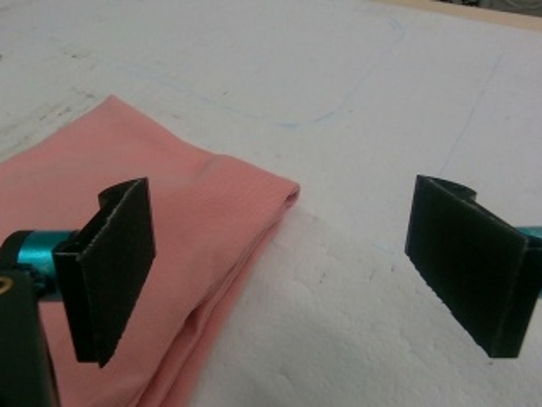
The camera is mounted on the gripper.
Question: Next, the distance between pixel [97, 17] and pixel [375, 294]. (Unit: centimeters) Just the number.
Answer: 37.7

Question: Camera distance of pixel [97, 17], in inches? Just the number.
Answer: 14.2

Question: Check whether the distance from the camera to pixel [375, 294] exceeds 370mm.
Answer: No.

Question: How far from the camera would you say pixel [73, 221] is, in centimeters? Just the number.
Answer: 17.9

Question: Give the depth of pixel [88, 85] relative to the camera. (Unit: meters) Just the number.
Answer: 0.271

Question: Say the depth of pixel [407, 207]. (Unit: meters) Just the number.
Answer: 0.184

